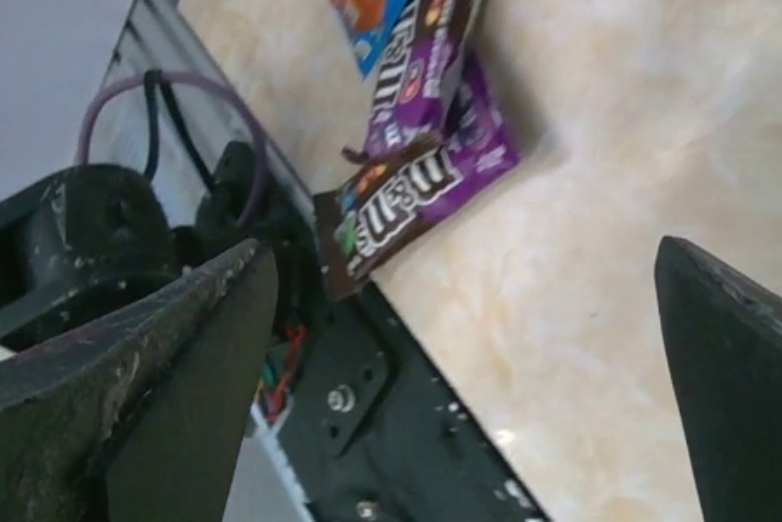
1. gripper pushed 30cm where it points... still short of the purple candy bag at (410, 188)?
No
2. From the wrist camera view, is the purple candy bag at (410, 188) on the gripper's left side?
Yes
